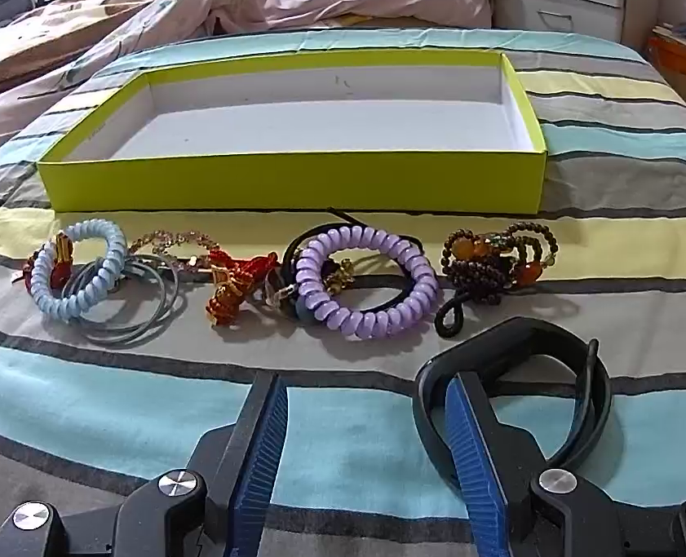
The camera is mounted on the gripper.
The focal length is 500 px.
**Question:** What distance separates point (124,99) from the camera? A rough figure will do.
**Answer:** I'd estimate 34 cm.

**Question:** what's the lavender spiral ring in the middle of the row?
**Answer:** a coil hair tie

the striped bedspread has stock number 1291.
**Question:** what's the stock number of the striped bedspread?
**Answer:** 1291

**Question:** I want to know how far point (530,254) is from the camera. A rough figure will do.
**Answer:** Depth: 20 cm.

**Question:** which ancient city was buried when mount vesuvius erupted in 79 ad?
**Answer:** pompeii

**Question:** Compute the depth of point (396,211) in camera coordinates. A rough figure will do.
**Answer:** Somewhere near 24 cm.

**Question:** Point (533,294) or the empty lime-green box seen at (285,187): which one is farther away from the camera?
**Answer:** Probably the empty lime-green box seen at (285,187).

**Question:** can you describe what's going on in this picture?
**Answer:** a gripper is held over a striped bedspread where a row of hair ties, bracelets and a black band sits in front of an empty lime-green box.

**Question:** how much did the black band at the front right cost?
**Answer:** i can't tell its price from the photo.

